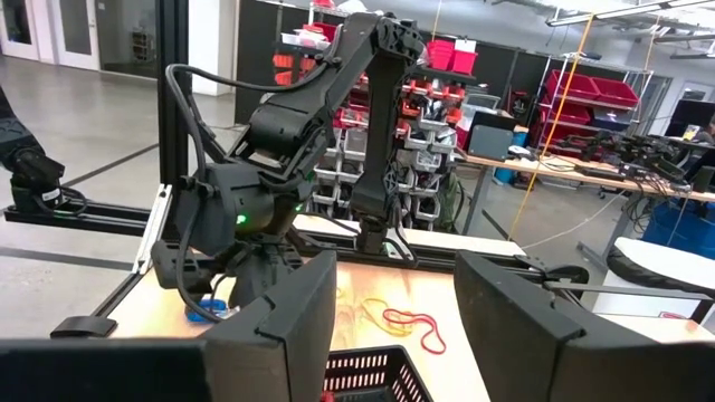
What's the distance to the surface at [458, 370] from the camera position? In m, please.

Roughly 0.477 meters.

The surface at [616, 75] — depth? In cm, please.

Depth: 445.4 centimeters.

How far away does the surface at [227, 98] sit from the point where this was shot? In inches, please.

That's 194.5 inches.

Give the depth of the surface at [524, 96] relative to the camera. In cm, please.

The depth is 437.0 centimeters.

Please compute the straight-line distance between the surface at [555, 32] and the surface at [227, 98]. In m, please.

Roughly 4.385 meters in a straight line.

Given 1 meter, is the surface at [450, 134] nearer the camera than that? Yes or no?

No.

